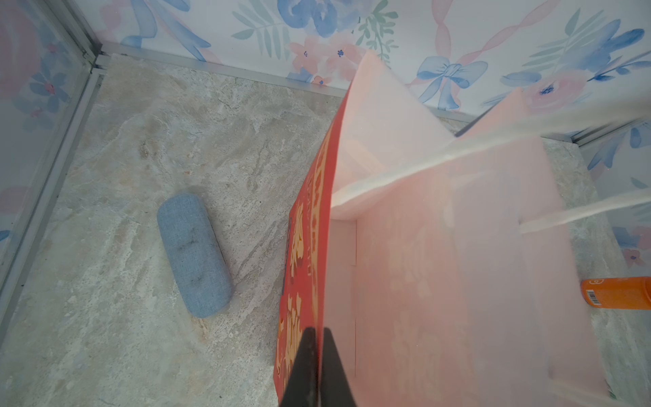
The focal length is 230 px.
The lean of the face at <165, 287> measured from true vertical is 90°.
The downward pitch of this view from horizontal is 65°.
